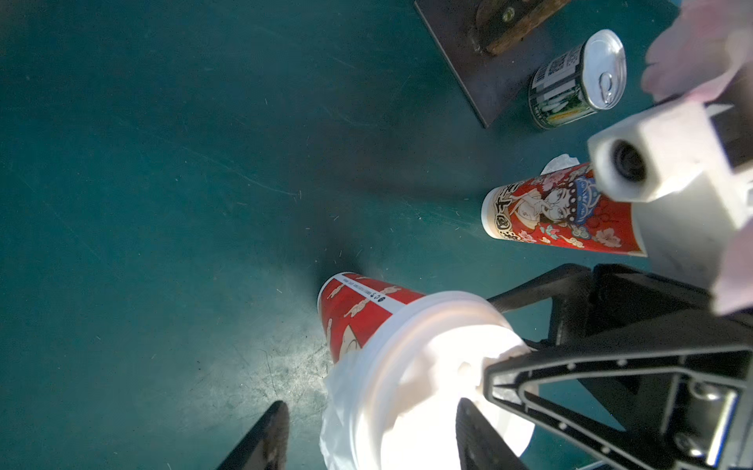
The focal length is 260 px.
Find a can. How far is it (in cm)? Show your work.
Position in the image: (579, 79)
Opposite edges: (561, 55), (597, 111)
Size in pixels = sqrt((597 - 561)^2 + (111 - 55)^2) = 67 px
Physical size ≈ 7.0 cm
Distance = focal length * physical size / size in pixels = 260 * 7.0 / 67 = 27.2 cm
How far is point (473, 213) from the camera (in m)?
0.32
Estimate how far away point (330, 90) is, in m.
0.24
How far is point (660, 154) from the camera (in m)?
0.10
